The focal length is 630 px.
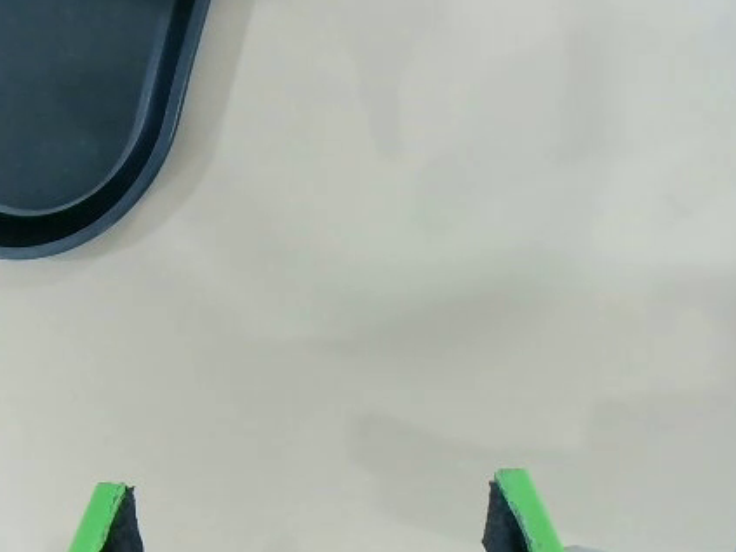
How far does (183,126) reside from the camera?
0.204m

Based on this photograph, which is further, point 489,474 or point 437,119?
point 489,474

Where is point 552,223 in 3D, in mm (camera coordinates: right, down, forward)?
(67, -19, 221)

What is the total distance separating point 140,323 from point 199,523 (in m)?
0.083

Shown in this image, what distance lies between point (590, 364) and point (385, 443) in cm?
8.4

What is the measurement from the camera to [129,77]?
198 millimetres

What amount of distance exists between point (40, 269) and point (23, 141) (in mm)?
47

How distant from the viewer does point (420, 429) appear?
0.749 feet

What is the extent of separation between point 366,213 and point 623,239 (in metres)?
0.098

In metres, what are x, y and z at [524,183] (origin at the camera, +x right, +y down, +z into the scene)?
(0.056, -0.033, 0.218)

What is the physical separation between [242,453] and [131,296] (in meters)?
0.071

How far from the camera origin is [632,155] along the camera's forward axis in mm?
220

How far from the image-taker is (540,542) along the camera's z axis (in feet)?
0.344

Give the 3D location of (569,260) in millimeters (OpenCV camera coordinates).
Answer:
(74, -6, 224)

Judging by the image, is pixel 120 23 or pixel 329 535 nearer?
pixel 120 23

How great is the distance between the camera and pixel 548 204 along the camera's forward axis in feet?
0.722

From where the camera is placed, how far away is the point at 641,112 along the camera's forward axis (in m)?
0.218

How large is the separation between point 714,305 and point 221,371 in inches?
7.74

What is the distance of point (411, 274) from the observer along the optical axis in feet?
0.719

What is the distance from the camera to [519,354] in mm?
227
